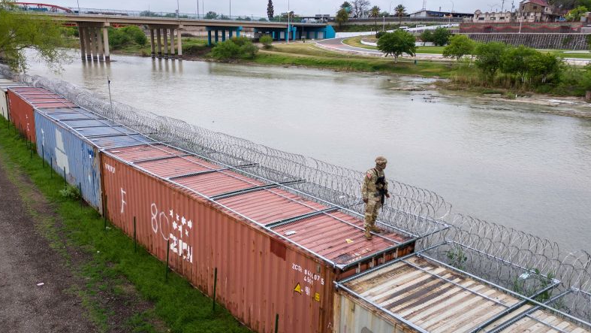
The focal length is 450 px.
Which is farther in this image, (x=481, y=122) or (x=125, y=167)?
(x=481, y=122)

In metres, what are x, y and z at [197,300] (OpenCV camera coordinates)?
(-2.44, 3.34, 11.26)

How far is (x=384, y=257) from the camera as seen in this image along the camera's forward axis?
29.1 ft

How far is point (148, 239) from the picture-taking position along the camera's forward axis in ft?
44.3

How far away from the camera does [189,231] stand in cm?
1163

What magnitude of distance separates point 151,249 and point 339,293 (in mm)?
7544

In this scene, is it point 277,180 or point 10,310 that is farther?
point 277,180

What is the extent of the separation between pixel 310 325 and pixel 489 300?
3.25m

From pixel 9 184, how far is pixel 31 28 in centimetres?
3359

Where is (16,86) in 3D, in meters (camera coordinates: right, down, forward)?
(-20.39, -5.86, 32.84)

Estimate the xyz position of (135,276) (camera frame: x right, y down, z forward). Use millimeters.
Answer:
(-4358, 3008, 12277)

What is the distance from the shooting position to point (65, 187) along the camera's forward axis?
723 inches

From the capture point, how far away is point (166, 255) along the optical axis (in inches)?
502

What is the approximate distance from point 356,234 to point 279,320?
2.39m

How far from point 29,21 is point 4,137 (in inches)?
999

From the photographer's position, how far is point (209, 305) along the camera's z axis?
1107 centimetres

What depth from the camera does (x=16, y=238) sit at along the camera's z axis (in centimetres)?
1440

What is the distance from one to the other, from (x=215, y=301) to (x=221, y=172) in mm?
4308

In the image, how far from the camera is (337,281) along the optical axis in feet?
26.2

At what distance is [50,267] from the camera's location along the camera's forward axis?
41.9 ft

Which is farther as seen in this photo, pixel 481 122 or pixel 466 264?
pixel 481 122

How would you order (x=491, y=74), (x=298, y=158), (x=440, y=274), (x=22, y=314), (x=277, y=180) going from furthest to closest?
1. (x=491, y=74)
2. (x=298, y=158)
3. (x=277, y=180)
4. (x=22, y=314)
5. (x=440, y=274)

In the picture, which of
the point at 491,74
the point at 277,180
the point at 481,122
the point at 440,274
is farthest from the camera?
the point at 491,74
